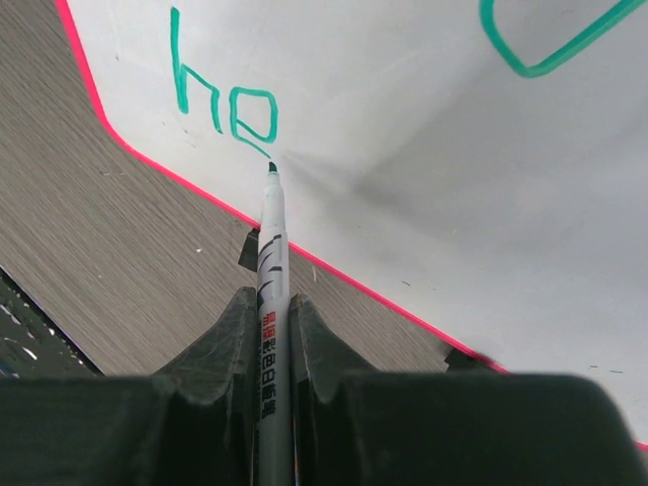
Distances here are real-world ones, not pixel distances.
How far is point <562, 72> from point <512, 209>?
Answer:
~5.2 cm
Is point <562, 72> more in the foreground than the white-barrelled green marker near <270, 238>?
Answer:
yes
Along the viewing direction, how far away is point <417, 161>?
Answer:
~14.6 cm
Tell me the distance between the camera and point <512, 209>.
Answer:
~14.5 cm
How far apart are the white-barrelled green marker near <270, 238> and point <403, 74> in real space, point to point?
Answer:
~6.4 cm
